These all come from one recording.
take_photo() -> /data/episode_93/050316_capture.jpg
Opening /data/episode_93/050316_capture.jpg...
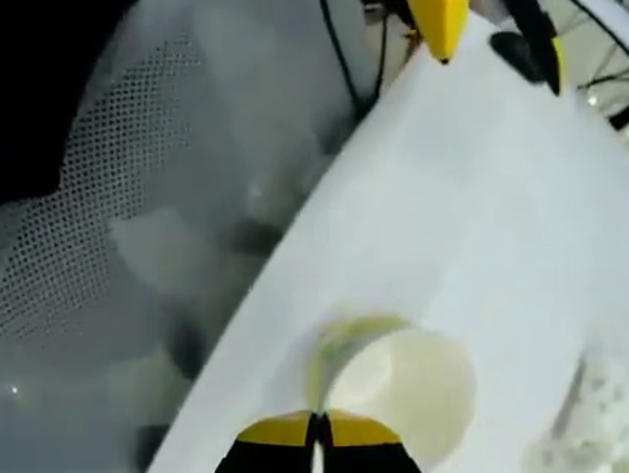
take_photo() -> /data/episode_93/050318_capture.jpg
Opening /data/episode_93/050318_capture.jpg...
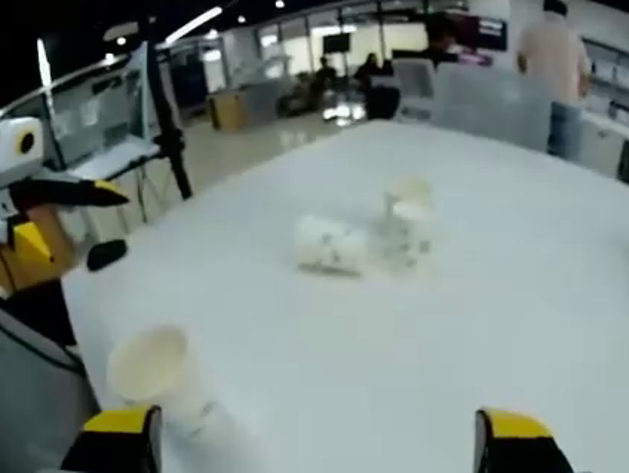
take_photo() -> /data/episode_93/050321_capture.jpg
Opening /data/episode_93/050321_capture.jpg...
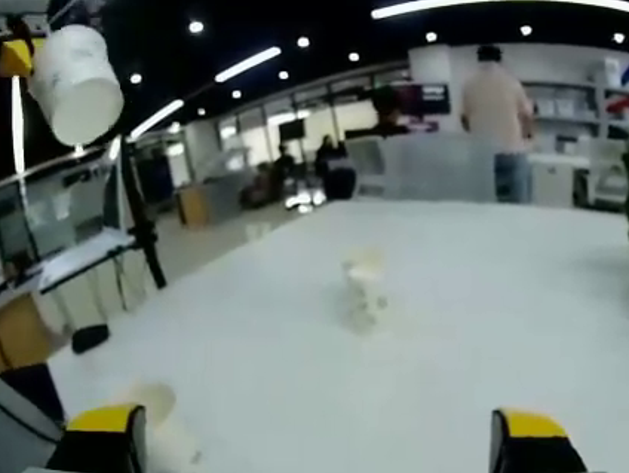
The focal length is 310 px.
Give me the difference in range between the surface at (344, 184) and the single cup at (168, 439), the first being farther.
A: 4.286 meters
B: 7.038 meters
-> A
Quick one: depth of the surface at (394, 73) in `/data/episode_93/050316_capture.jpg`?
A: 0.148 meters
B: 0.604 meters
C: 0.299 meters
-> C
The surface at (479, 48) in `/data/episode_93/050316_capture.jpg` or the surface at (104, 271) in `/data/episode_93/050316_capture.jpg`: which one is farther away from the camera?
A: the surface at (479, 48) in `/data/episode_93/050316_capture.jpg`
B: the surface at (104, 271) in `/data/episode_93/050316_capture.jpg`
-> A
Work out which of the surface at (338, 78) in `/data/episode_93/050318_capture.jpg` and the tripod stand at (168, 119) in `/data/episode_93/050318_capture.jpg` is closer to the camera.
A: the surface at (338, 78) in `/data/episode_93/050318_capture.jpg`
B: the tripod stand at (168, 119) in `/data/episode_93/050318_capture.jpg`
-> B
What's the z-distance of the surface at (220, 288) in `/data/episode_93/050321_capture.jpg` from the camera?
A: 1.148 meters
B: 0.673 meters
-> B
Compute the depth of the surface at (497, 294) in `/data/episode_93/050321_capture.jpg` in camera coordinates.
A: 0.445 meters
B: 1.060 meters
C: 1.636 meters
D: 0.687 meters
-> A
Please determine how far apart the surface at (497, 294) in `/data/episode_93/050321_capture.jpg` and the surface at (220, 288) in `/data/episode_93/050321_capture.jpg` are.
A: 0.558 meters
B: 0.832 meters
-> A
